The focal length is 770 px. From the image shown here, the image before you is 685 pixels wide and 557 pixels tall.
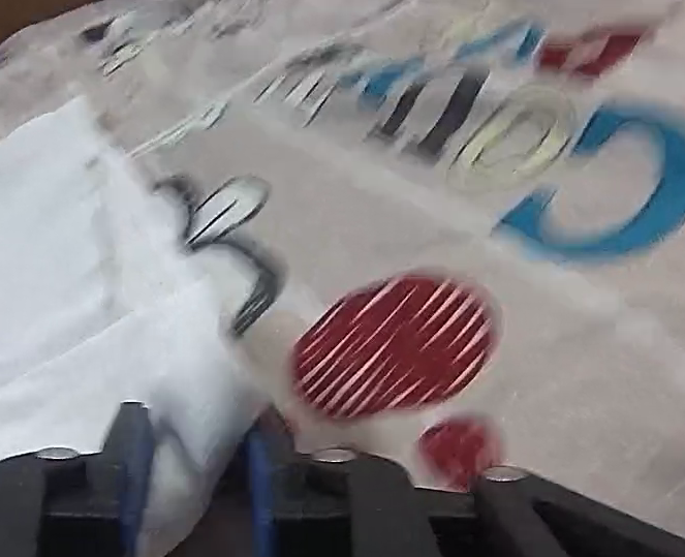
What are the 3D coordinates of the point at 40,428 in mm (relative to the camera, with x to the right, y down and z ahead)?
(-68, 35, 165)

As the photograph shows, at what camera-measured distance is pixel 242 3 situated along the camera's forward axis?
39.8 centimetres

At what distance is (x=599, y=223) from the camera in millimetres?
184

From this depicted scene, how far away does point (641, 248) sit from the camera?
0.174 meters

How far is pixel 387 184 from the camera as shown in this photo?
226 millimetres

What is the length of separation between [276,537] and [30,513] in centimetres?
3.1

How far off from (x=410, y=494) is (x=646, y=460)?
0.220 feet

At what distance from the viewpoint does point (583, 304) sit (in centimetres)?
16.8

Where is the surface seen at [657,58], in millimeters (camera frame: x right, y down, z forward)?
(101, -66, 221)

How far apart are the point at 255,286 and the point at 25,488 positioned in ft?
0.423

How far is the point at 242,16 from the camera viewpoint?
1.253 ft

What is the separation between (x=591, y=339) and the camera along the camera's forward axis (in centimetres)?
16.0

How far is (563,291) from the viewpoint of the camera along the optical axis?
0.567 ft

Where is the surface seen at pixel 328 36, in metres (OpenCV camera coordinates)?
(-0.004, -0.105, 0.326)

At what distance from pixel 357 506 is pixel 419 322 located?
9.4cm

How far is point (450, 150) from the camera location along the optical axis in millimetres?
228

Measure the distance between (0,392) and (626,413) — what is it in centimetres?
14.5

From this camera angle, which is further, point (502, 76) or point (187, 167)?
point (187, 167)

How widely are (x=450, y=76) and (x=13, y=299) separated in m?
0.162
